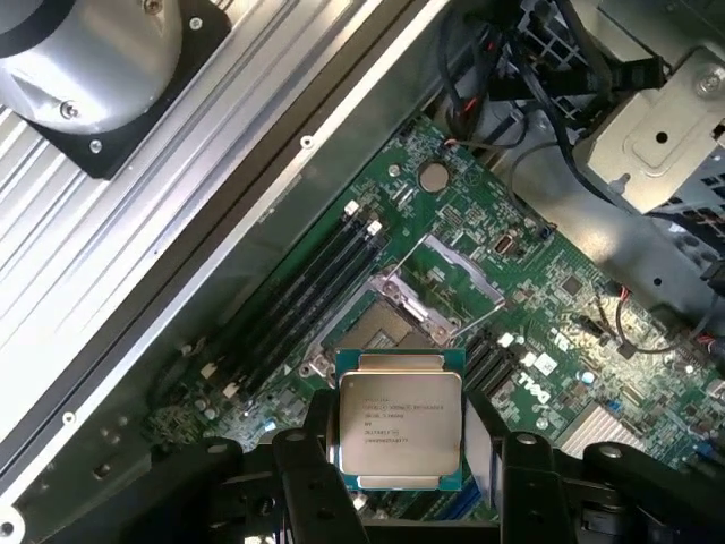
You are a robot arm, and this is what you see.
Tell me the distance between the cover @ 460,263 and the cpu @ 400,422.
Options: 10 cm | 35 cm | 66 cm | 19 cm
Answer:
19 cm
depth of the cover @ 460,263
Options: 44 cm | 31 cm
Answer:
31 cm
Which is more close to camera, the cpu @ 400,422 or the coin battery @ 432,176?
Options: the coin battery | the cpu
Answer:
the cpu
